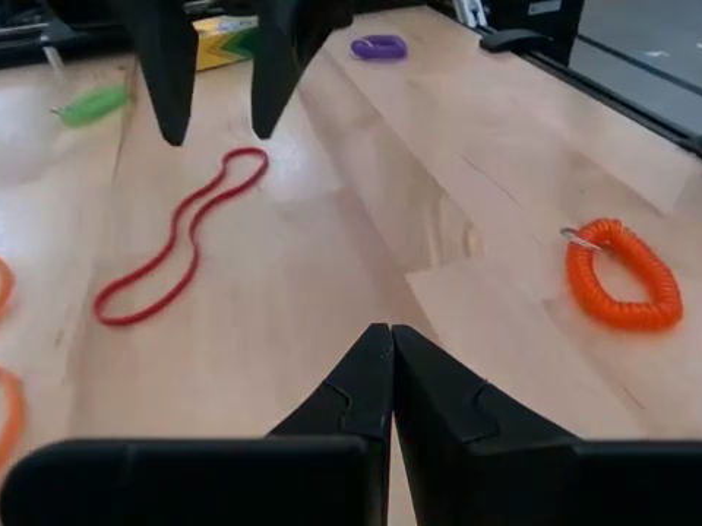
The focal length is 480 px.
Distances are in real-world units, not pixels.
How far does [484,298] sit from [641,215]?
10.2cm

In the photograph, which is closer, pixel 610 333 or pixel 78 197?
pixel 610 333

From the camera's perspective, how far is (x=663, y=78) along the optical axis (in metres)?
2.277

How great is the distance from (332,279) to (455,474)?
0.155 metres

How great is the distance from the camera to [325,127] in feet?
1.085

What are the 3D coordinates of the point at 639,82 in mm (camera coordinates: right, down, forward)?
(1405, -878, 2294)

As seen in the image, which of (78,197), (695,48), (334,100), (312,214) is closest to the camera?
(312,214)

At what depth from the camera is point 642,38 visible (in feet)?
9.027

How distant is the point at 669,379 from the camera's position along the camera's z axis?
0.164 m

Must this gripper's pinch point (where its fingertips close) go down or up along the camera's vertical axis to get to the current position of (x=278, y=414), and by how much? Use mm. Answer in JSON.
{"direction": "down", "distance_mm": 33}

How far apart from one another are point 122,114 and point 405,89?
22.4 cm

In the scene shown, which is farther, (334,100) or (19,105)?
(19,105)

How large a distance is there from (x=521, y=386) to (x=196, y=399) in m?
0.116

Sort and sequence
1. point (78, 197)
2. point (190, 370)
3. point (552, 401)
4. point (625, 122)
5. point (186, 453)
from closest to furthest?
point (186, 453), point (552, 401), point (190, 370), point (78, 197), point (625, 122)

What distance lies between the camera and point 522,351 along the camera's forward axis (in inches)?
6.97

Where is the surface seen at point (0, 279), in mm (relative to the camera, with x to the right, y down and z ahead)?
(-170, 8, 226)

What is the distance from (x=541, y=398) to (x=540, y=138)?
0.638 feet

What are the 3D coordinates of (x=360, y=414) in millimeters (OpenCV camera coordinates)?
(1, 21, 65)

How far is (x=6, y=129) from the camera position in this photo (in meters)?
0.367

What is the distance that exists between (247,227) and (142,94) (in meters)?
0.234

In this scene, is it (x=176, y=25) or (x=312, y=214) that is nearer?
(x=176, y=25)

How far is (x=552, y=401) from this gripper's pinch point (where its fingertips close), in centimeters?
8.2

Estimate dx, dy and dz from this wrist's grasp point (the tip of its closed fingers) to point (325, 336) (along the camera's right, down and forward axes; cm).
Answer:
(-2.0, 0.9, 7.9)

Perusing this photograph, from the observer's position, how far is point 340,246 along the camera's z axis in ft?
0.758

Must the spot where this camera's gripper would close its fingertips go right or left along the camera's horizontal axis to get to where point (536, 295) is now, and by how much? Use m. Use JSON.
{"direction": "right", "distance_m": 0.068}

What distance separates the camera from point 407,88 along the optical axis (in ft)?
1.225

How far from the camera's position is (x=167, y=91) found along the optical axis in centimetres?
17.9
